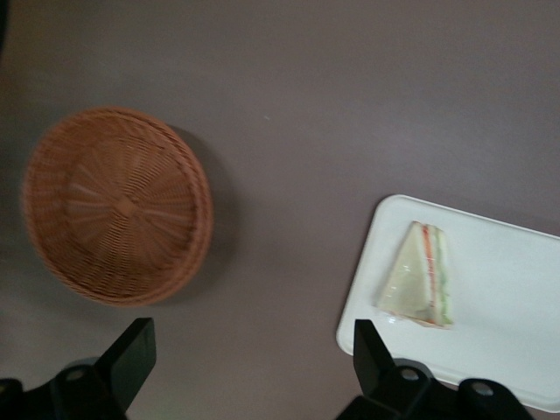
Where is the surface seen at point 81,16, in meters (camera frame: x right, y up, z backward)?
(-0.300, 0.297, -0.505)

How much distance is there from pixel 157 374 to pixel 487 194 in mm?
602

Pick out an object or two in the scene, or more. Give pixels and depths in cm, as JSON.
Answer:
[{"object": "empty basket", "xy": [116, 203], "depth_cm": 53.1}, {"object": "tray", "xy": [515, 349], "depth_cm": 51.2}, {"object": "sandwich", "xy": [419, 276], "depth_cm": 50.9}]

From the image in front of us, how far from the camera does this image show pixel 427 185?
19.41 inches

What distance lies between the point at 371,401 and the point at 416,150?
1.505 feet

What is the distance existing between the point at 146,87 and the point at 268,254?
0.313 meters

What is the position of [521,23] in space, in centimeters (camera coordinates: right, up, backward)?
(32.1, 25.6, -45.3)

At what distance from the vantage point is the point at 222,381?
0.570m

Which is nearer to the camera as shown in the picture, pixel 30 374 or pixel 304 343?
pixel 304 343

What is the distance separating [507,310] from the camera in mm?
505

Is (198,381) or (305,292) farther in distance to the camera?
(198,381)

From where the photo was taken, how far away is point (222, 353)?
1.845 ft

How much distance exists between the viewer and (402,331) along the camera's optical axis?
523 millimetres

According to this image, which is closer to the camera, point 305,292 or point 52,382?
point 52,382

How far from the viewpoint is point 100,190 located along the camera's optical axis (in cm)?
53.1

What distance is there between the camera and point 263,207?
0.520 meters

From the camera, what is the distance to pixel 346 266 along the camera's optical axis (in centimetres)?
52.2

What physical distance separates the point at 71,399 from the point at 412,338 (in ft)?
1.718
